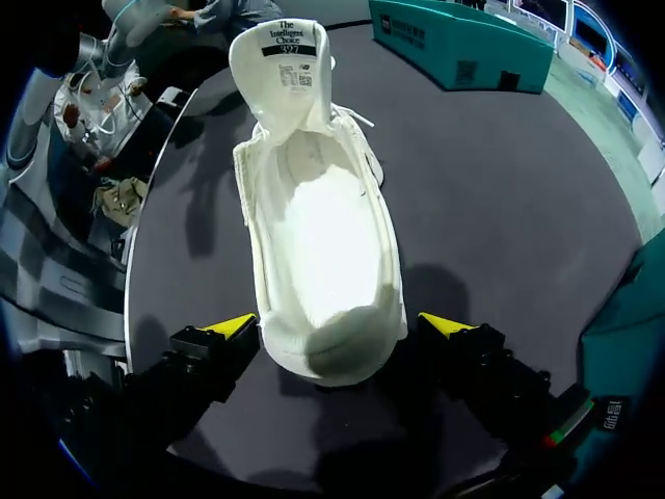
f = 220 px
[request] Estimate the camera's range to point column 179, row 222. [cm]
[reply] Roughly 26.8 cm from the viewpoint.
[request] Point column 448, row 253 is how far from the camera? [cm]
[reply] 17.8 cm, roughly.
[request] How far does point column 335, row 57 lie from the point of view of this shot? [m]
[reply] That's 0.389 m.
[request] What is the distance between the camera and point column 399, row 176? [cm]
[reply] It's about 21.9 cm away.
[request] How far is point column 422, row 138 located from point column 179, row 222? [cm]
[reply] It comes to 35.6 cm.
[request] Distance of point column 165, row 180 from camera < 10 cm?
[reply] No
